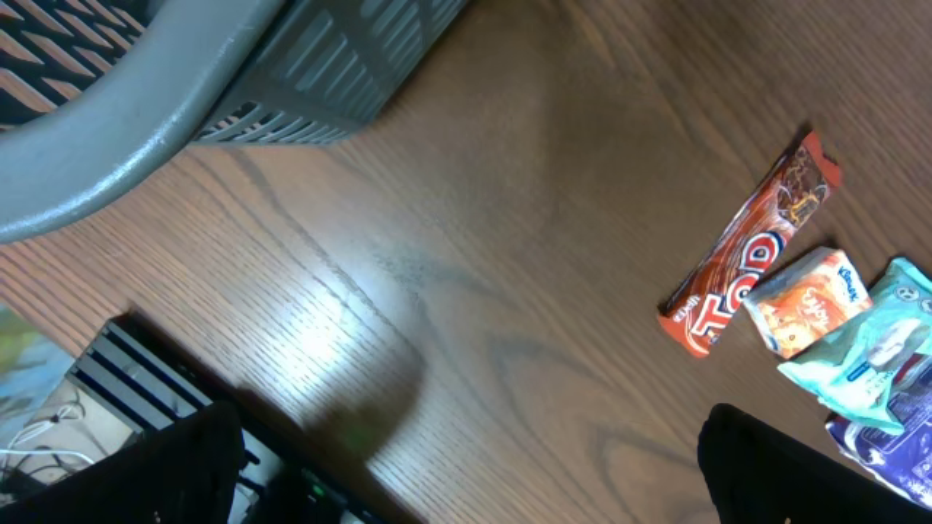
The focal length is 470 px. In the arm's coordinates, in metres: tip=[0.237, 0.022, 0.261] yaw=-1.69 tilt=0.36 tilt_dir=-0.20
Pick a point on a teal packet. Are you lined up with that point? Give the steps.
Teal packet: pixel (846, 368)
Going straight down, the gripper lands at: (458, 271)
Offset right in the picture ~ 0.281 m
Offset up in the picture ~ -0.064 m
Picture right, in the arm's axes = (cos(yaw), sin(yaw)) = (cos(-1.69), sin(-1.69)) = (-0.119, -0.993)
Picture up, in the arm's axes = (-sin(yaw), cos(yaw)) = (0.993, -0.119)
Move = offset right * picture right + offset up * picture up = 0.281 * (-0.119, -0.993) + (-0.064) * (0.993, -0.119) = (-0.097, -0.271) m
New position = tip + move = (0.237, 0.022) + (-0.097, -0.271) = (0.140, -0.249) m
Distance to move = sqrt((-0.097)**2 + (-0.271)**2) = 0.288 m
Lined up (within 0.02 m)? 0.288 >= 0.02, so no
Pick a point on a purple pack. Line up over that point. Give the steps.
Purple pack: pixel (894, 457)
Going straight down, the gripper lands at: (458, 271)
Offset right in the picture ~ 0.309 m
Offset up in the picture ~ -0.124 m
Picture right, in the arm's axes = (cos(yaw), sin(yaw)) = (cos(-1.69), sin(-1.69)) = (-0.119, -0.993)
Picture up, in the arm's axes = (-sin(yaw), cos(yaw)) = (0.993, -0.119)
Move = offset right * picture right + offset up * picture up = 0.309 * (-0.119, -0.993) + (-0.124) * (0.993, -0.119) = (-0.160, -0.292) m
New position = tip + move = (0.237, 0.022) + (-0.160, -0.292) = (0.077, -0.270) m
Distance to move = sqrt((-0.160)**2 + (-0.292)**2) = 0.333 m
Lined up before moving (within 0.02 m)? 0.333 >= 0.02, so no
